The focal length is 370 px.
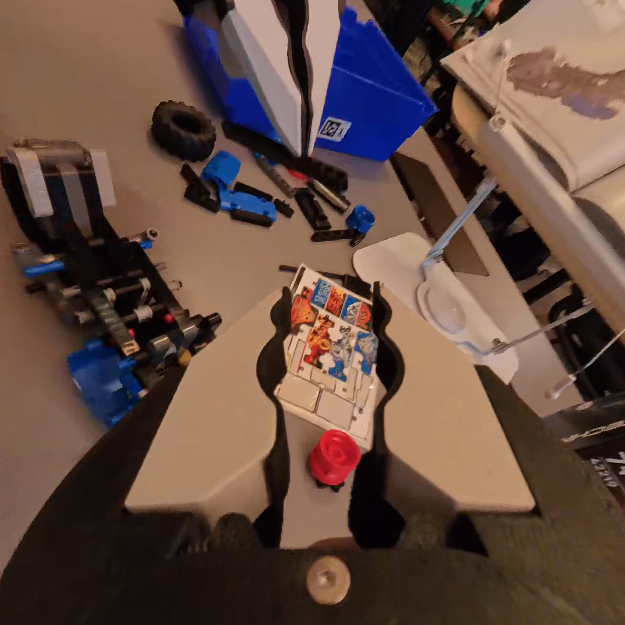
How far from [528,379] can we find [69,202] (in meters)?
0.500

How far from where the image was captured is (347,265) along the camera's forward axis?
0.400 metres

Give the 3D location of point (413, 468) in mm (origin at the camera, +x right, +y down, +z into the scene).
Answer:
(19, 29, 66)

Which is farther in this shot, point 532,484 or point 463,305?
point 463,305

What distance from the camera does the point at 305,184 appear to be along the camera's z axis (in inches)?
17.43

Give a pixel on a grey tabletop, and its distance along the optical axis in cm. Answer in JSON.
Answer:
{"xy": [13, 44], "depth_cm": 33.5}

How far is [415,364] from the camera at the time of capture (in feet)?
0.302

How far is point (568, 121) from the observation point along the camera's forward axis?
0.286 meters

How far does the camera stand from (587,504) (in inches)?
2.31

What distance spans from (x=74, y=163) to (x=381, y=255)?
1.016 ft

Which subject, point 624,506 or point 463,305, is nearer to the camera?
point 624,506

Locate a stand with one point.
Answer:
(483, 212)

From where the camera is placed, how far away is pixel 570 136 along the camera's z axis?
0.280 meters

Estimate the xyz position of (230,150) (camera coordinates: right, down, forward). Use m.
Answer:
(-0.085, -0.171, 0.405)

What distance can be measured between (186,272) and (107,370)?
103mm

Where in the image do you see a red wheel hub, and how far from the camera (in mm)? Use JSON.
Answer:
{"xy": [333, 454], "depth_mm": 251}

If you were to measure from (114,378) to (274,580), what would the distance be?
19.8cm

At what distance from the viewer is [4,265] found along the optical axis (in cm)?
23.4

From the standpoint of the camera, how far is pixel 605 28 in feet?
1.009
